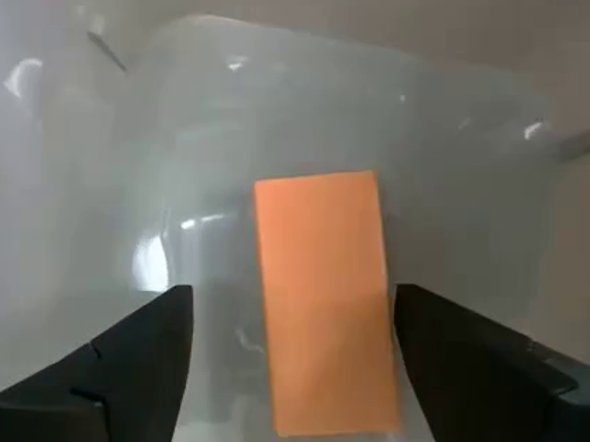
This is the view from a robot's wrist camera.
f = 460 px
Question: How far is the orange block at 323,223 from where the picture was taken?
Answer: 0.100 m

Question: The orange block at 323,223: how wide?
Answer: 0.027 m

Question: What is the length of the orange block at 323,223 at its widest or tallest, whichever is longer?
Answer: 0.055 m

